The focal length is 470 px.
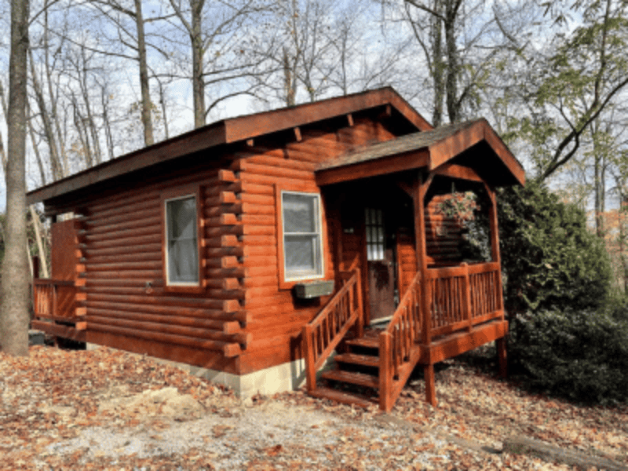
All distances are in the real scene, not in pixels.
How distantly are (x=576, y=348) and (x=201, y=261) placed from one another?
21.0 ft

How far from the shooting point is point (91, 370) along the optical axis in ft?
25.8

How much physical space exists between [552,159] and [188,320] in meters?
11.1

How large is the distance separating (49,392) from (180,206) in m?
3.27

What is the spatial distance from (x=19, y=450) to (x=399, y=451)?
3.72 m

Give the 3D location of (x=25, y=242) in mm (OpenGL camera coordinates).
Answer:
(-5647, -131, -9273)

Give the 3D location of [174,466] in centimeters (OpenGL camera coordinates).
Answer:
(-126, -210, -429)

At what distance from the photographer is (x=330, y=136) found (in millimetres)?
8055

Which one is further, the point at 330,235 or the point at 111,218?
the point at 111,218

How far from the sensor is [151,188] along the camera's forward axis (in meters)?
8.21

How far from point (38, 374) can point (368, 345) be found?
5.43m

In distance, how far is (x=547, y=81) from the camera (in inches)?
498

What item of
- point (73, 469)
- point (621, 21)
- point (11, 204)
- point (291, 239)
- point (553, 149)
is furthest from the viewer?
point (553, 149)

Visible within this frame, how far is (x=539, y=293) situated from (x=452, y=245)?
261cm

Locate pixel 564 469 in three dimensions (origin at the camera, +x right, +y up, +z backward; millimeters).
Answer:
(2389, -2224, -4512)

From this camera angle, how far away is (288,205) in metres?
7.28

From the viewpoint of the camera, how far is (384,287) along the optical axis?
29.3 ft

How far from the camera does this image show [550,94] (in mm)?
12461

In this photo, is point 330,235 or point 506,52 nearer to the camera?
point 330,235

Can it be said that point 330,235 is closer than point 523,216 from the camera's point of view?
Yes

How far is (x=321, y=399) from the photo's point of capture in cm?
662

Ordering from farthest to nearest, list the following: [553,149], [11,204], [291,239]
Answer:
[553,149], [11,204], [291,239]

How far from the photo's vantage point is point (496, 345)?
896 cm
